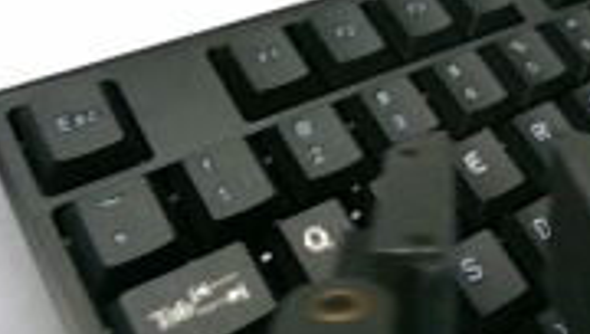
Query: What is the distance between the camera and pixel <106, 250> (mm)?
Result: 126 millimetres, roughly.
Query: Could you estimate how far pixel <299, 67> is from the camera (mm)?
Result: 148 millimetres or so.
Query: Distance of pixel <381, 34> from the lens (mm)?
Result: 162 millimetres from the camera.
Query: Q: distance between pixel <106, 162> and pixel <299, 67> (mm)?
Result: ~41 millimetres
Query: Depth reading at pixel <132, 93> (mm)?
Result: The depth is 145 millimetres.
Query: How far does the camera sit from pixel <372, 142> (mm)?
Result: I'd say 145 millimetres.
